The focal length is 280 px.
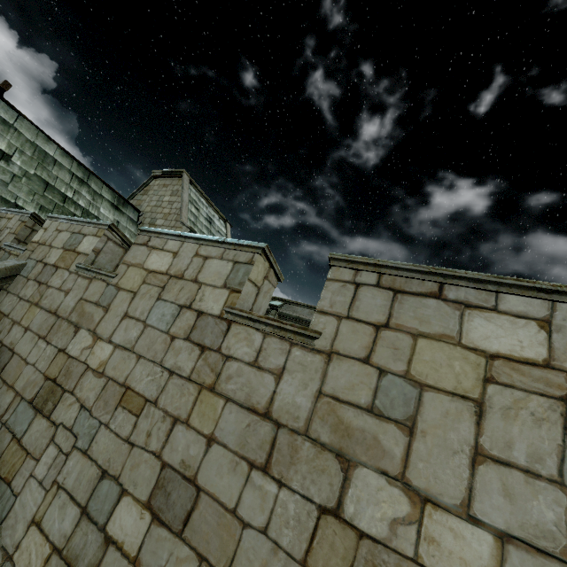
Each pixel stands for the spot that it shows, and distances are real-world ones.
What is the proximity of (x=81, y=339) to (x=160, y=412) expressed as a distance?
185cm

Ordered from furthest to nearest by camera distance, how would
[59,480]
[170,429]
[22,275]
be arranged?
1. [22,275]
2. [59,480]
3. [170,429]

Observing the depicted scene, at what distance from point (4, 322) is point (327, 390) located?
18.4 ft

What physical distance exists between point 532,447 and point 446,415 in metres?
0.47

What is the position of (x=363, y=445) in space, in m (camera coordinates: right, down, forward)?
(0.59, 1.20, 2.10)

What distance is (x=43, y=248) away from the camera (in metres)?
5.45

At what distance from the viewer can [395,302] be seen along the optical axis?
248 centimetres

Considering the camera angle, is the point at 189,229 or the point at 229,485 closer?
the point at 229,485

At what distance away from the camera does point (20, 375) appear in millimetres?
3982

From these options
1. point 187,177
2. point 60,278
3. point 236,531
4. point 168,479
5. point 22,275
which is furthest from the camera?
point 187,177

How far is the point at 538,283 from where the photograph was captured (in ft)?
6.98

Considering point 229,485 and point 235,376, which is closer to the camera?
point 229,485

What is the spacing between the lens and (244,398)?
261 cm

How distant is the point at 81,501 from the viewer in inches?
109

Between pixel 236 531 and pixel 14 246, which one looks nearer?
pixel 236 531

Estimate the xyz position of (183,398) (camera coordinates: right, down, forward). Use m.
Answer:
(-1.00, 1.15, 2.85)

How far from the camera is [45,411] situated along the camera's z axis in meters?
3.47

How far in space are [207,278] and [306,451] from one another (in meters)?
2.15

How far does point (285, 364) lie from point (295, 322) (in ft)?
49.0

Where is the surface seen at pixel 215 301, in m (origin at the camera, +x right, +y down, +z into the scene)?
(-0.78, 0.21, 3.26)

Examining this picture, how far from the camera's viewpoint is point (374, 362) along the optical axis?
7.59 ft

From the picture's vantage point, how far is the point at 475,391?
6.56 feet

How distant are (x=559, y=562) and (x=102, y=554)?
3.31 meters
